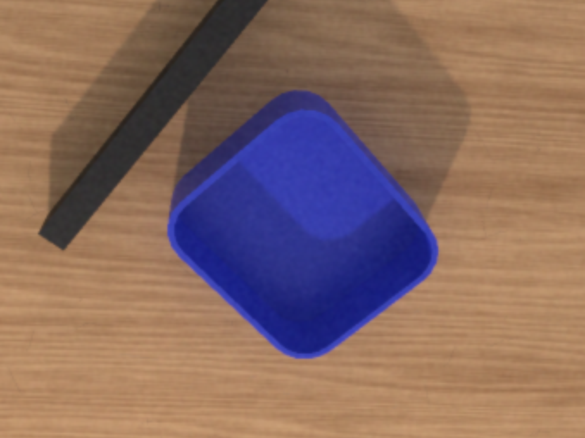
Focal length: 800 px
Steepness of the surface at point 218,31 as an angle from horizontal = 0 deg
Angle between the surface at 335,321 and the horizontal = 90 deg
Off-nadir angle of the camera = 24 deg
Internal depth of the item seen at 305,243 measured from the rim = 2.6 centimeters
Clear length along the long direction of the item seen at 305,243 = 8.6 centimeters
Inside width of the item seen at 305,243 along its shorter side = 7.6 centimeters
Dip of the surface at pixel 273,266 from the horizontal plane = 0 deg
